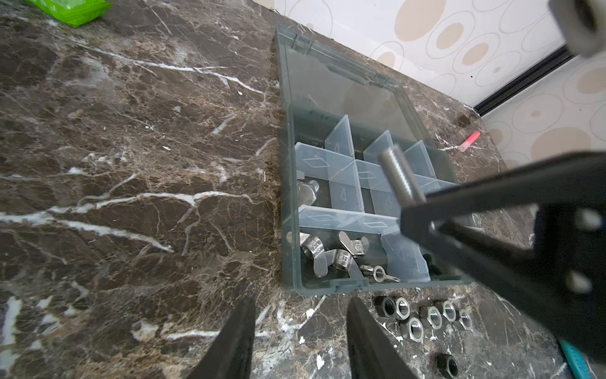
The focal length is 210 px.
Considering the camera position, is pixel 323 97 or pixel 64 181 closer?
pixel 64 181

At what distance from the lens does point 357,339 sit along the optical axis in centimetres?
7.9

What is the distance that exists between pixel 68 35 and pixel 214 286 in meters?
0.284

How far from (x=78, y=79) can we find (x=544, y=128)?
38.91 inches

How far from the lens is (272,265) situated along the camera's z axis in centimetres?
21.7

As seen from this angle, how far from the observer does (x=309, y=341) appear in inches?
8.05

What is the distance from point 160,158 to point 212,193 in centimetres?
5.9

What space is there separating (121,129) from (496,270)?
297 mm

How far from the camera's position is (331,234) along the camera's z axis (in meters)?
0.257

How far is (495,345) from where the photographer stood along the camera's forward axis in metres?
0.310

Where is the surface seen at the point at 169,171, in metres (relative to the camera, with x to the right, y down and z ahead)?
(-0.130, -0.016, 0.210)

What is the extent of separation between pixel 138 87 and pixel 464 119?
754mm

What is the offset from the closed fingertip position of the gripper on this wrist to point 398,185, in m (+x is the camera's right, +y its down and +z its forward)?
(0.059, -0.053, 0.034)

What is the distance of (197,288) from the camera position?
0.183 metres

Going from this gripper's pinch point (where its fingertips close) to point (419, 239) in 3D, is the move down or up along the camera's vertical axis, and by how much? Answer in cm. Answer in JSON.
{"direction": "up", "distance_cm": 2.5}

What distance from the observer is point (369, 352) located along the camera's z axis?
6.7 cm

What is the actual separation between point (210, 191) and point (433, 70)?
68.2cm

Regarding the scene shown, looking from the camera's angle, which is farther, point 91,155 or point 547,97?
point 547,97

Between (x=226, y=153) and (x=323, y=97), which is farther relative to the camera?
(x=323, y=97)

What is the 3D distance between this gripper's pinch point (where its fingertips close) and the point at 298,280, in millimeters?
82

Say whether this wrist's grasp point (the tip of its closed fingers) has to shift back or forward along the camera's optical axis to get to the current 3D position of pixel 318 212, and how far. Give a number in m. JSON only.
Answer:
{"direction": "forward", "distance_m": 0.108}

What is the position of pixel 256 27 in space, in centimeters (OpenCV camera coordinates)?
(-7.5, -25.5, 36.0)

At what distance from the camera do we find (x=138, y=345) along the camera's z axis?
15.4 cm

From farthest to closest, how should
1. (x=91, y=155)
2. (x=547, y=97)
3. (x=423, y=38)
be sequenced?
1. (x=547, y=97)
2. (x=423, y=38)
3. (x=91, y=155)

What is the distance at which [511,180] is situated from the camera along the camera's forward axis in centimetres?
8.7

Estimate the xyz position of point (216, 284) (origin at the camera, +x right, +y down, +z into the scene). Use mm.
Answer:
(-75, 80, 190)

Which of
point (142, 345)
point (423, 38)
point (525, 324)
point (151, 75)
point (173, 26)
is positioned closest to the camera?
point (142, 345)
